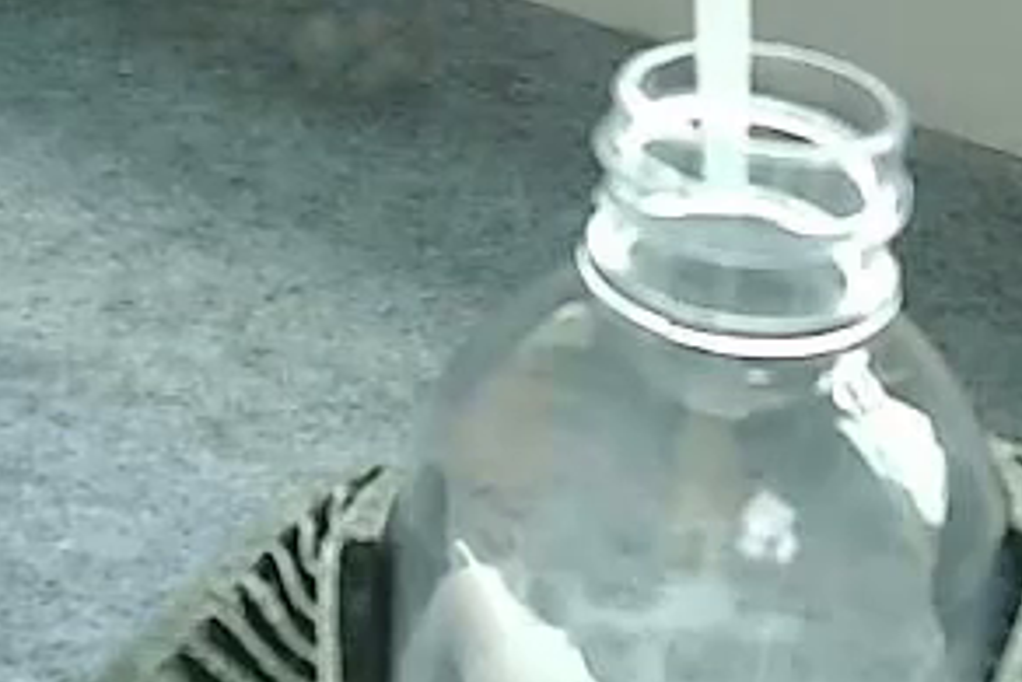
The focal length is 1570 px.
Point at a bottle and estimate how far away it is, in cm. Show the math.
Position in the image: (701, 519)
Edge pixels: (393, 527), (998, 552)
Size in the image = √((998 - 393)² + (552 - 527)²) = 606 px
Physical size ≈ 4.3 cm
Depth = focal length · physical size / size in the image = 1570 · 4.3 / 606 = 11.1 cm
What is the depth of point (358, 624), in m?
0.11
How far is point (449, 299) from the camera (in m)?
0.37
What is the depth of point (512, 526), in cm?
10.8
